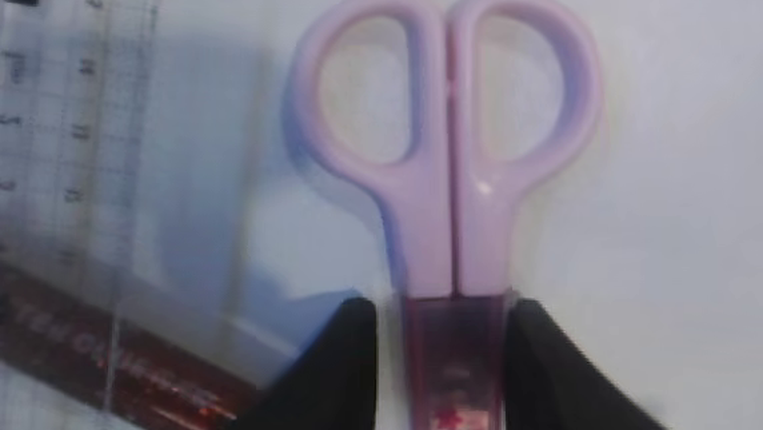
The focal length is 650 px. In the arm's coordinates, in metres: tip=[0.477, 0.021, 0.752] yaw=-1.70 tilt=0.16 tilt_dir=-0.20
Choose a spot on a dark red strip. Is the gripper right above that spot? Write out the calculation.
Dark red strip: pixel (120, 365)
Spot straight below the gripper: (439, 348)
Error right in the picture ≈ -0.047 m
Error up in the picture ≈ 0.008 m, after correcting for the viewing angle (in raw pixels, the point is below the landing spot)
Picture right, in the arm's axes = (cos(yaw), sin(yaw)) = (cos(-1.70), sin(-1.70)) = (-0.129, -0.992)
Picture up, in the arm's axes = (-sin(yaw), cos(yaw)) = (0.992, -0.129)
Move = error right · picture right + error up · picture up = -0.047 · (-0.129, -0.992) + 0.008 · (0.992, -0.129) = (0.014, 0.046) m
Target = tip + move = (0.477, 0.021) + (0.014, 0.046) = (0.491, 0.067) m
Distance to move = √(0.014² + 0.046²) = 0.048 m
Lined up (within 0.02 m)? 0.048 ≥ 0.02, so no
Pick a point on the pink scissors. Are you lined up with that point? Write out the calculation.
Pink scissors: pixel (447, 184)
Spot straight below the gripper: (439, 348)
Error right in the picture ≈ 0.001 m
Error up in the picture ≈ 0.033 m
Picture right, in the arm's axes = (cos(yaw), sin(yaw)) = (cos(-1.70), sin(-1.70)) = (-0.129, -0.992)
Picture up, in the arm's axes = (-sin(yaw), cos(yaw)) = (0.992, -0.129)
Move = error right · picture right + error up · picture up = 0.001 · (-0.129, -0.992) + 0.033 · (0.992, -0.129) = (0.033, -0.005) m
Target = tip + move = (0.477, 0.021) + (0.033, -0.005) = (0.510, 0.016) m
Distance to move = √(0.033² + (-0.005)²) = 0.033 m
Lined up (within 0.02 m)? 0.033 ≥ 0.02, so no
